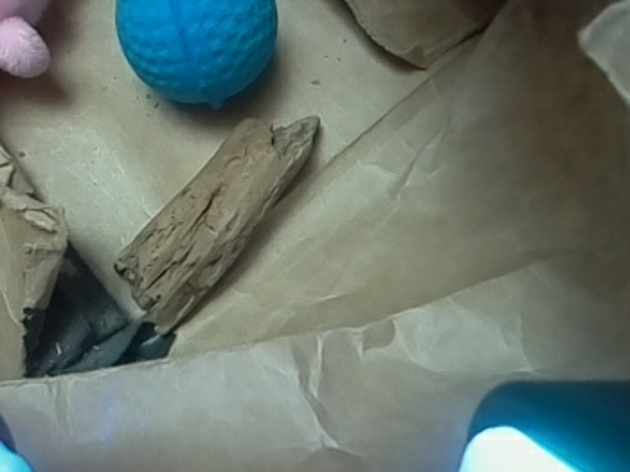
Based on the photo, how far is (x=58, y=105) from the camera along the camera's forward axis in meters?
0.15

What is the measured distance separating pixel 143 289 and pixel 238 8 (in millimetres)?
70

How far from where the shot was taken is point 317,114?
0.16 meters

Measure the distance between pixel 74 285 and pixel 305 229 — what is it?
0.06 m

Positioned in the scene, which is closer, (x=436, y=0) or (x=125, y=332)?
(x=125, y=332)

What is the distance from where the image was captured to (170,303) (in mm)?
142

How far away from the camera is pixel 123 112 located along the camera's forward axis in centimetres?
15.6

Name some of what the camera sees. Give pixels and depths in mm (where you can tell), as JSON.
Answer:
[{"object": "blue ball", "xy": [197, 20], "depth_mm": 132}, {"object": "paper bag", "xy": [436, 314]}]

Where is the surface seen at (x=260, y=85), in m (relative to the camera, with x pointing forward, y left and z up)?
(0.163, 0.015, 0.042)

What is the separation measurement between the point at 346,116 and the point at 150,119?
0.176 ft

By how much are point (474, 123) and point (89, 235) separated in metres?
0.11

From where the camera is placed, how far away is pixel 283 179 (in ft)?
0.50

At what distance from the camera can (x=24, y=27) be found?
135mm

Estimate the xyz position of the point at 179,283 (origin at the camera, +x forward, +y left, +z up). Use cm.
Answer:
(14.1, 3.2, -1.2)

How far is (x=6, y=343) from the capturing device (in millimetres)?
135

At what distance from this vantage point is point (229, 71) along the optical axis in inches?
5.53
